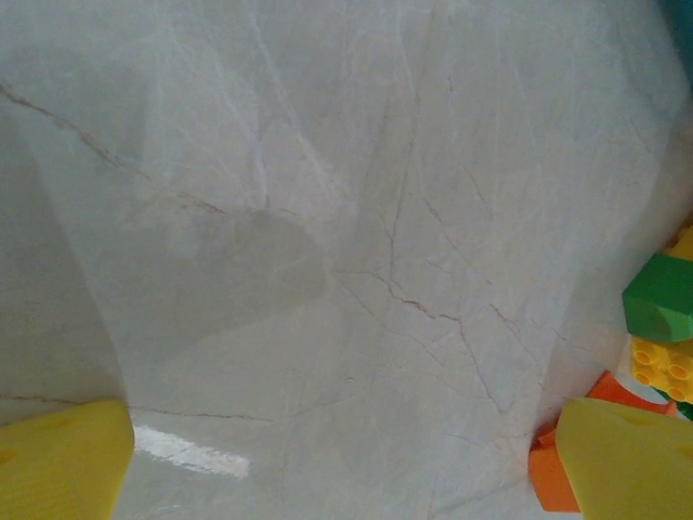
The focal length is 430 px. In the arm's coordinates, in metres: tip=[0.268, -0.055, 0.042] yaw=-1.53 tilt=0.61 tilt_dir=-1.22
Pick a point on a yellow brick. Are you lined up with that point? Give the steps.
Yellow brick: at (663, 366)
Going straight down, the gripper lands at: (288, 369)
Gap right in the picture ≈ 0.202 m
Gap up in the picture ≈ -0.054 m
Picture right, in the arm's axes = (cos(yaw), sin(yaw)) = (cos(-1.53), sin(-1.53)) = (0.041, -0.999)
Picture up, in the arm's axes = (-sin(yaw), cos(yaw)) = (0.999, 0.041)
Move = gap right · picture right + gap up · picture up = 0.202 · (0.041, -0.999) + (-0.054) · (0.999, 0.041) = (-0.046, -0.204) m
New position = tip + move = (0.268, -0.055) + (-0.046, -0.204) = (0.222, -0.259) m
Length of the move = √((-0.046)² + (-0.204)²) = 0.209 m
Lined up (within 0.02 m)? 0.209 ≥ 0.02, so no
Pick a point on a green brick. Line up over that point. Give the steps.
Green brick: at (661, 299)
Going straight down, the gripper lands at: (288, 369)
Gap right in the picture ≈ 0.180 m
Gap up in the picture ≈ -0.012 m (as if seen from straight overhead; perspective puts the point's pixel above the landing spot)
Picture right, in the arm's axes = (cos(yaw), sin(yaw)) = (cos(-1.53), sin(-1.53)) = (0.041, -0.999)
Picture up, in the arm's axes = (-sin(yaw), cos(yaw)) = (0.999, 0.041)
Move = gap right · picture right + gap up · picture up = 0.180 · (0.041, -0.999) + (-0.012) · (0.999, 0.041) = (-0.005, -0.180) m
New position = tip + move = (0.268, -0.055) + (-0.005, -0.180) = (0.263, -0.235) m
Length of the move = √((-0.005)² + (-0.180)²) = 0.180 m
Lined up before moving (within 0.02 m)? 0.180 ≥ 0.02, so no
